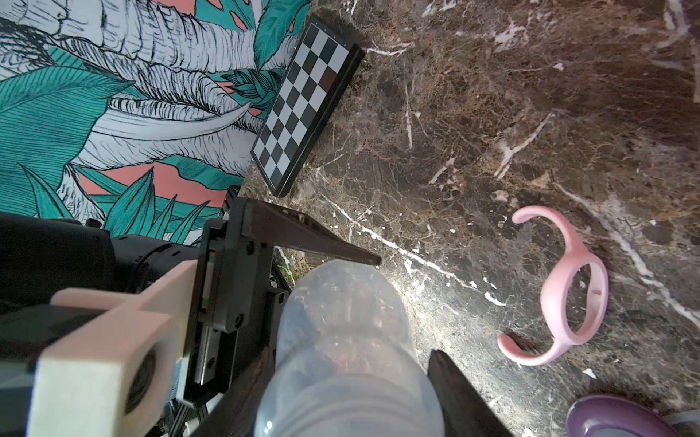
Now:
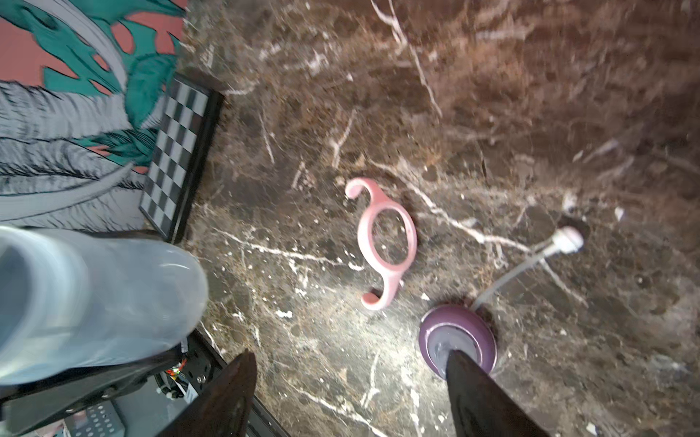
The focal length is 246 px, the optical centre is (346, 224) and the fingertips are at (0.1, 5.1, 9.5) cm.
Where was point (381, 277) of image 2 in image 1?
[538, 332]
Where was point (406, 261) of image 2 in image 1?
[588, 331]
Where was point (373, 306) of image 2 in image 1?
[518, 358]
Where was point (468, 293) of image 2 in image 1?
[666, 399]
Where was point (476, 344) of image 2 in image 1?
out of view
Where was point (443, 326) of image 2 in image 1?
[620, 428]
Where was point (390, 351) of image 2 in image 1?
[514, 405]
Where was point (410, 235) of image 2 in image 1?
[599, 299]
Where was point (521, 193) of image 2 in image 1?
out of view
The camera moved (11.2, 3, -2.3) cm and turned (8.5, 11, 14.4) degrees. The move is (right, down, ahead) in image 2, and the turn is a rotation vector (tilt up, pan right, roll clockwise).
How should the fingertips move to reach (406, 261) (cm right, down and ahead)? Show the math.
In image 1: (588, 331)
Lens distortion: small
Corrected for the turn = (588, 331) rotated by (-8.5, -11, -14.4) degrees = (539, 302)
Shift in x = 539 − 406 = 133 px
Pixels from centre = 539 − 346 = 193 px
Depth = (focal length × move right − pixels from centre × move ahead) / shift = (246 × 11.2 − 193 × (-2.3)) / 133 = (2755.2 − (-443.9)) / 133 = 3199.1 / 133 = 24.1 cm
Right of the camera ≈ 5.9 cm
Down from the camera ≈ 3.4 cm
From the fingertips = (right, down, depth) − fingertips = (5.9, 3.4, 24.1) − (0.1, 5.1, 9.5) = (5.8, -1.7, 14.6) cm
Would the fingertips close on that exact spot? no
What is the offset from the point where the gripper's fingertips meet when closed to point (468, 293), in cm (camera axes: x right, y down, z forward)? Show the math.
In image 1: (666, 399)
Lens distortion: small
Corrected for the turn = (666, 399) rotated by (-8.5, -11, -14.4) degrees = (613, 341)
Shift in x = 613 − 468 = 145 px
Pixels from centre = 613 − 346 = 267 px
Depth = (focal length × move right − pixels from centre × move ahead) / shift = (246 × 11.2 − 267 × (-2.3)) / 145 = (2755.2 − (-614.1)) / 145 = 3369.3 / 145 = 23.2 cm
Right of the camera ≈ 11.5 cm
Down from the camera ≈ 6.1 cm
From the fingertips = (right, down, depth) − fingertips = (11.5, 6.1, 23.2) − (0.1, 5.1, 9.5) = (11.4, 1.0, 13.7) cm
Would the fingertips close on that exact spot? no
